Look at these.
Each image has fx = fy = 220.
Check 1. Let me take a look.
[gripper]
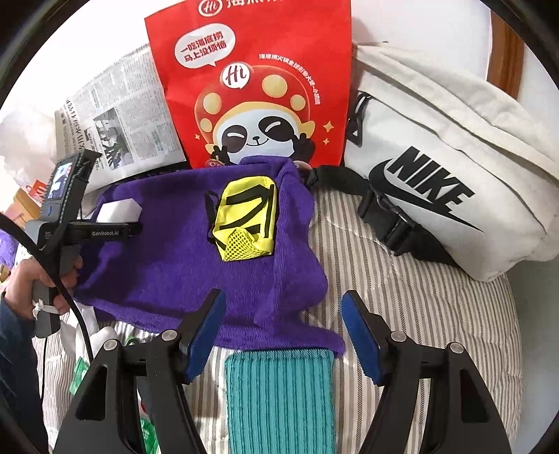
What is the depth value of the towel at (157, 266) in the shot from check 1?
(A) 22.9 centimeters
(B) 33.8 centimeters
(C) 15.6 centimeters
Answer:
(A)
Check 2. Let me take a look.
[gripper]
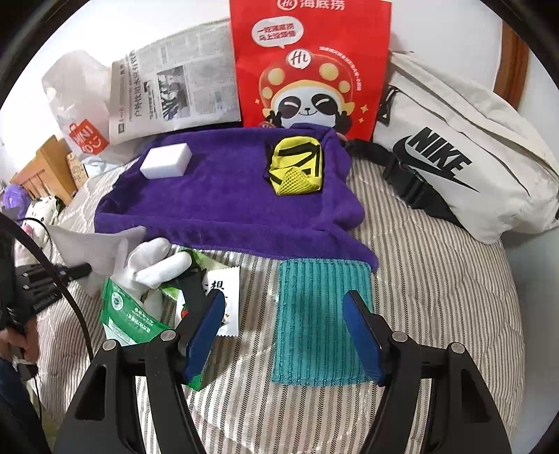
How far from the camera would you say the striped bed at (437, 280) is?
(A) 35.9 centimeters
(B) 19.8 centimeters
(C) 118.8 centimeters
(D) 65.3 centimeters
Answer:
(B)
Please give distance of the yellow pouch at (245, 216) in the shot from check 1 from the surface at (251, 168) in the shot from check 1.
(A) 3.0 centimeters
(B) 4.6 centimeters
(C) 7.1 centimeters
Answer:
(C)
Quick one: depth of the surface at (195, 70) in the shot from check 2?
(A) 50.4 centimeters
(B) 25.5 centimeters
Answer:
(B)
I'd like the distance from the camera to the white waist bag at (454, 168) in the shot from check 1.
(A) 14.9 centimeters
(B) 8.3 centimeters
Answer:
(A)
